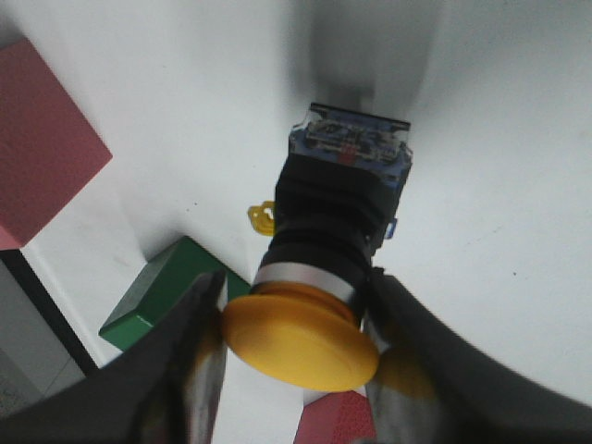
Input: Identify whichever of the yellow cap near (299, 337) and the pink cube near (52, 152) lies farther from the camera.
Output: It would be the pink cube.
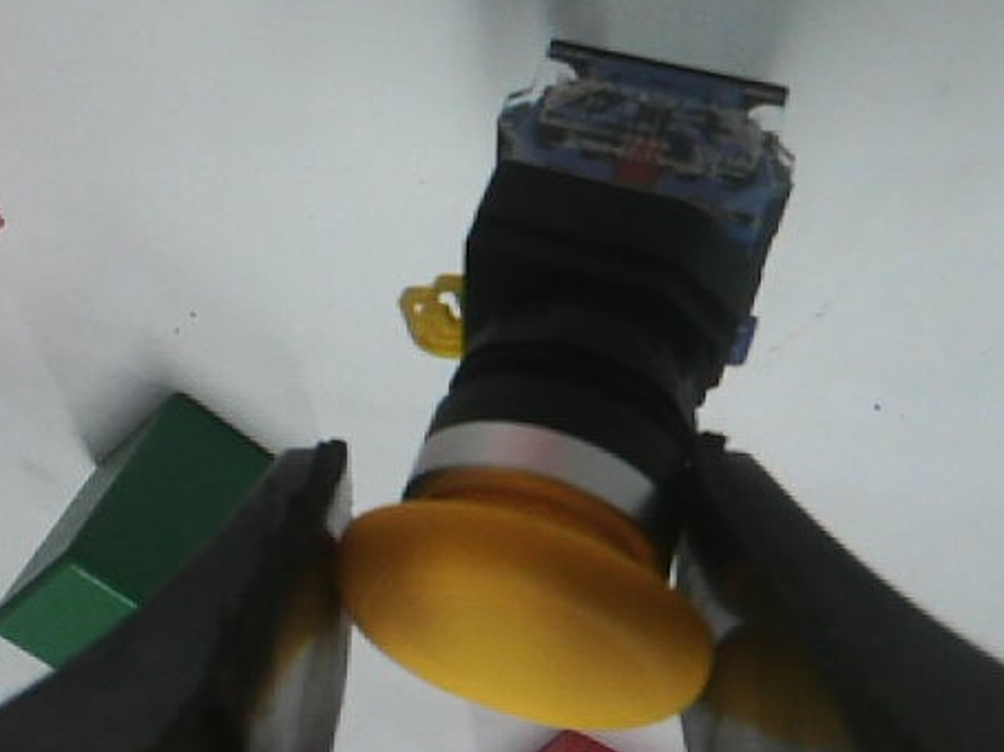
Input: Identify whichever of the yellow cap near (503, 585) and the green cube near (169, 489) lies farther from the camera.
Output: It would be the green cube.
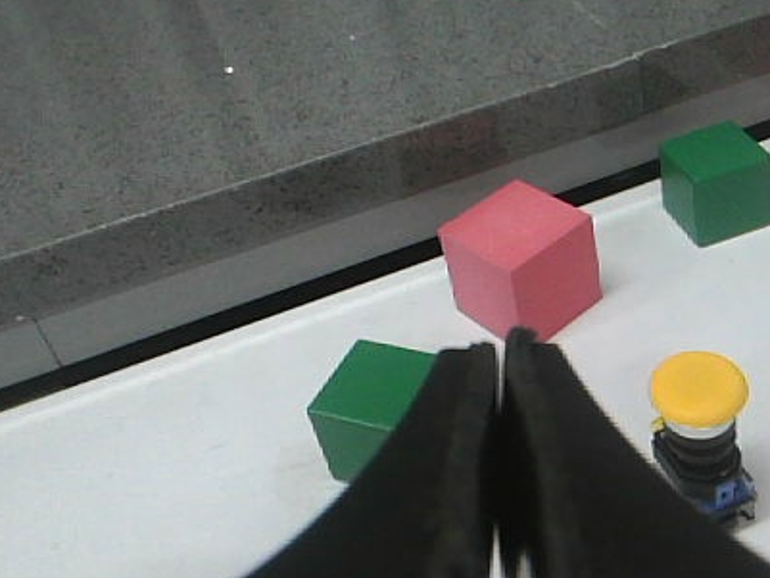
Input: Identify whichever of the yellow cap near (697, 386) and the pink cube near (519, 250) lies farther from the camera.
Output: It would be the pink cube.
